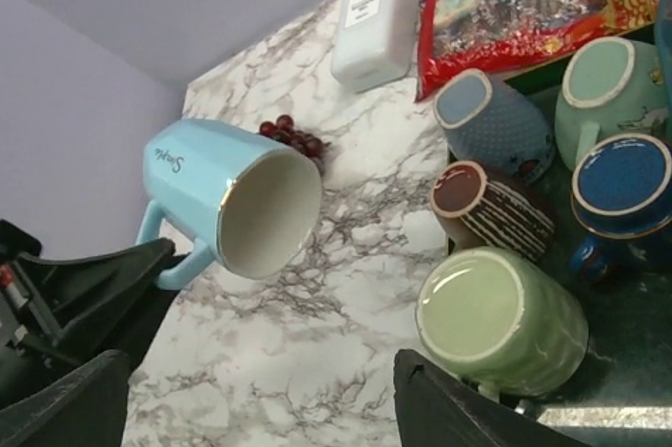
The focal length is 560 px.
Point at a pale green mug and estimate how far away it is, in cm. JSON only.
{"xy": [500, 326], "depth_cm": 32.4}
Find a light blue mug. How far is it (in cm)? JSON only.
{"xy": [258, 215], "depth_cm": 35.8}
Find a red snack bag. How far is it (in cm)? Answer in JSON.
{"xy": [502, 10], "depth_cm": 45.8}
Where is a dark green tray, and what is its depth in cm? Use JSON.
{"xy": [648, 396], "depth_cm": 33.8}
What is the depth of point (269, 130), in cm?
62.1
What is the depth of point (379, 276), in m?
0.516
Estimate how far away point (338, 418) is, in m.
0.503
